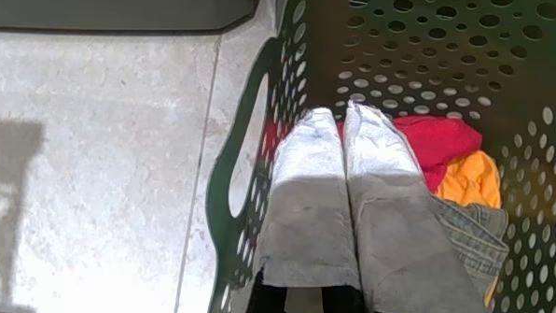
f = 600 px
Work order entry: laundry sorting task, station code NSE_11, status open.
What's the distance to the surface at <171, 129> from the camera position in centimetres?
=> 76.0
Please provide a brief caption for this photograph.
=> Gripper reaching into a laundry basket
Give the depth of the surface at <50, 26> relative to the camera. Use centimetres.
=> 78.0
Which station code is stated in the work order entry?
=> NSE_11
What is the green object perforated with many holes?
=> It is a plastic basket.
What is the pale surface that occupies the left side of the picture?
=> It is a tiled floor.
How far back from the lens is the clothes at <458, 168> in centimetres?
=> 62.6
